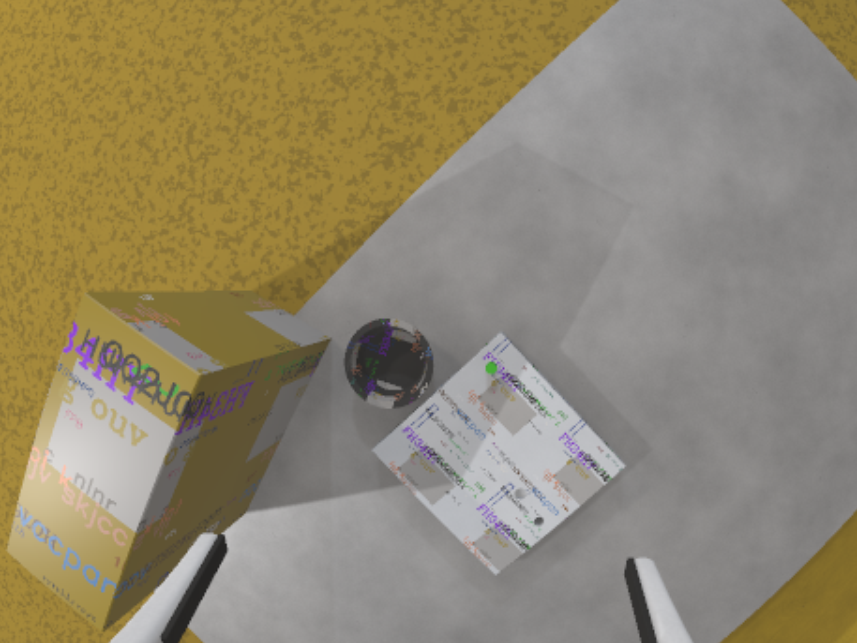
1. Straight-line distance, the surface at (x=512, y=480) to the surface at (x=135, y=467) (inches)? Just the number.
9.5
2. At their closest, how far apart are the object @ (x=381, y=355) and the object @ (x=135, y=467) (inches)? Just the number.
0.7
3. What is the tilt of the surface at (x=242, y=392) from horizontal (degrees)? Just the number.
90
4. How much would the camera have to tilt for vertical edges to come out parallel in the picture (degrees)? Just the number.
82
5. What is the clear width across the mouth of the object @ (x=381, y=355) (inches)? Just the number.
2.0
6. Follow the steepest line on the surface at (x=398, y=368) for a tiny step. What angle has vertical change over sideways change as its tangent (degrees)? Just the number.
0
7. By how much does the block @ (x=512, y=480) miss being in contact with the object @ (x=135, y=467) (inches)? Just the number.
2.5
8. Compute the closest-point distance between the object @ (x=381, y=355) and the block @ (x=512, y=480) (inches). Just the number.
0.2
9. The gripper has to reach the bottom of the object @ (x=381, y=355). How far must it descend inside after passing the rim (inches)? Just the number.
0.8
